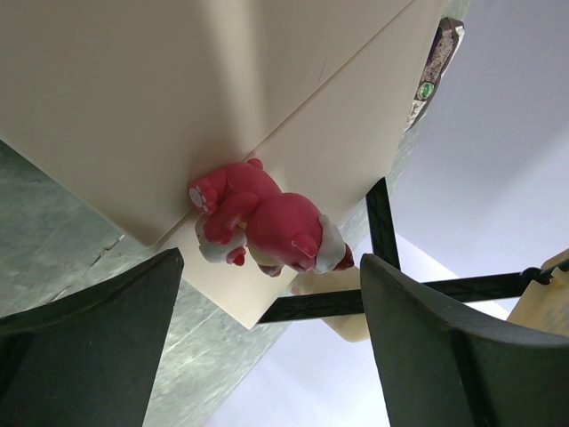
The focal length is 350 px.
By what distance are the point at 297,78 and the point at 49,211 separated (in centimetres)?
11.3

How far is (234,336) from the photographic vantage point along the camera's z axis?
437 millimetres

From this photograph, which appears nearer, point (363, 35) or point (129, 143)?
point (129, 143)

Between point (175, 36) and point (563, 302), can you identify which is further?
point (563, 302)

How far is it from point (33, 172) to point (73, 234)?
1.43 inches

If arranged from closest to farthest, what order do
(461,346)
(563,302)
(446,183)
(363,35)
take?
(461,346) → (363,35) → (563,302) → (446,183)

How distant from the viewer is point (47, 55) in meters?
0.075

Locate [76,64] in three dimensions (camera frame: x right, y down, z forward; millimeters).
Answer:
(-48, -35, 80)

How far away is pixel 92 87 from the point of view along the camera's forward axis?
86mm

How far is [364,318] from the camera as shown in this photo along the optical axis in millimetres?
386

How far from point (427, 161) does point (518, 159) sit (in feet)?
0.489

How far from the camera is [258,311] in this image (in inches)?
13.14

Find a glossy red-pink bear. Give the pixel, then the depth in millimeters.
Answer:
[268,223], 135 millimeters

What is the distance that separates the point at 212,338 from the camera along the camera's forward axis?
0.370m

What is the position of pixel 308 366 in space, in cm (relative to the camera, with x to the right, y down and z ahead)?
(5.2, 31.6, 72.6)

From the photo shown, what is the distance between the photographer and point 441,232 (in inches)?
27.91

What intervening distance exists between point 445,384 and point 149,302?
0.294 feet

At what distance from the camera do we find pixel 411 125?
0.399 m
